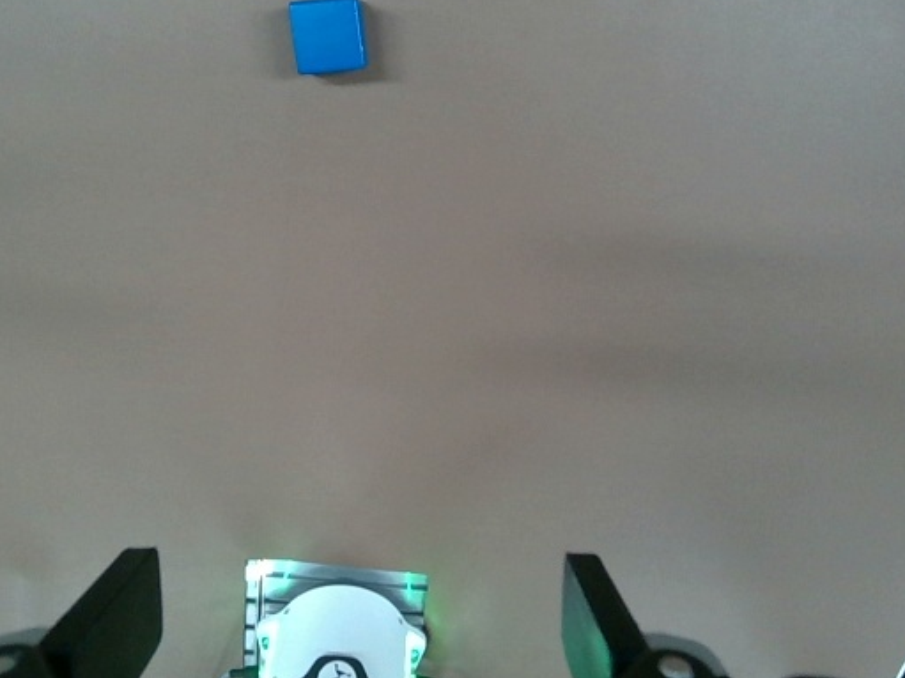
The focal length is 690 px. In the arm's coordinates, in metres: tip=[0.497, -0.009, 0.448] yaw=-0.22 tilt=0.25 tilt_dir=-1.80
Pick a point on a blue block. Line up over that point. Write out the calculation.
Blue block: pixel (330, 43)
Going straight down, the gripper lands at: (397, 202)
Offset right in the picture ~ -0.045 m
Offset up in the picture ~ 0.125 m
Picture right, in the arm's axes = (cos(yaw), sin(yaw)) = (cos(-0.22), sin(-0.22)) = (0.976, -0.218)
Picture up, in the arm's axes = (-sin(yaw), cos(yaw)) = (0.218, 0.976)
Move = offset right * picture right + offset up * picture up = -0.045 * (0.976, -0.218) + 0.125 * (0.218, 0.976) = (-0.017, 0.132) m
Goal = tip + move = (0.497, -0.009) + (-0.017, 0.132) = (0.480, 0.123) m
Distance to move = sqrt((-0.017)**2 + 0.132**2) = 0.133 m
Lined up before the move (within 0.02 m)? 0.133 >= 0.02, so no
